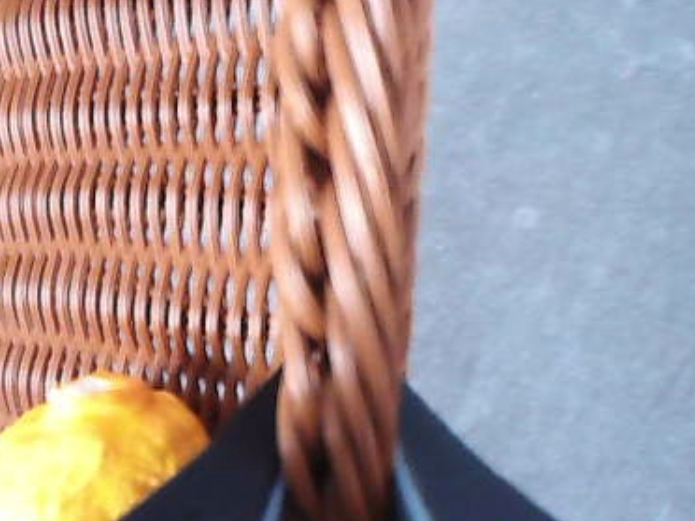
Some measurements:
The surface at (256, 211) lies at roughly 0.182 m from the camera.
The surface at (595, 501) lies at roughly 0.343 m from the camera.
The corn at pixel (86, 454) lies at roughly 0.155 m from the camera.
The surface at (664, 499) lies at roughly 0.336 m from the camera.
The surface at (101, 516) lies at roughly 0.148 m from the camera.
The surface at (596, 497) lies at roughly 0.343 m from the camera.
